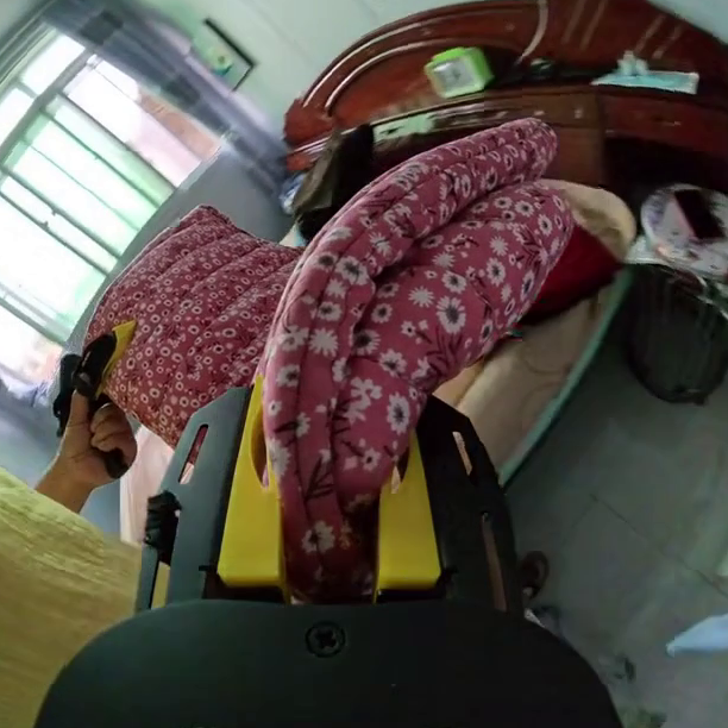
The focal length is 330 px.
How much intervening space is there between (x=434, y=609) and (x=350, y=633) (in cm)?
1.5

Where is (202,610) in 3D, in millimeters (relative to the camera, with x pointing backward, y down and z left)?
(-42, 42, 27)

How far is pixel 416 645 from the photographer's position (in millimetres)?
41

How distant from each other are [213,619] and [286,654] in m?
0.014

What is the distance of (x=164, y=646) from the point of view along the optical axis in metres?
0.035

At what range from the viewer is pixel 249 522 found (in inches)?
2.57

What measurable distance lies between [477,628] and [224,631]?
0.043m

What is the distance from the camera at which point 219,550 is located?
0.059 metres

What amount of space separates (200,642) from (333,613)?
0.076 feet

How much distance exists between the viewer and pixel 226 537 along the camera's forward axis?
0.062 metres

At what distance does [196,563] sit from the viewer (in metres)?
0.055

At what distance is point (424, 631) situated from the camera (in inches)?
1.70

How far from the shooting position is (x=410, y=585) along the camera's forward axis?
0.058 m

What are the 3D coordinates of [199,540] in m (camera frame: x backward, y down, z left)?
(-0.060, 0.038, 0.035)

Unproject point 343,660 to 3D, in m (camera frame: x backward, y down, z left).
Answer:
(-0.038, 0.046, 0.002)

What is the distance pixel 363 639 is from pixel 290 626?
0.040 feet

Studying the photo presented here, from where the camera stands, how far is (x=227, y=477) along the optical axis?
0.074 metres

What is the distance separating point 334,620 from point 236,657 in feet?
0.057
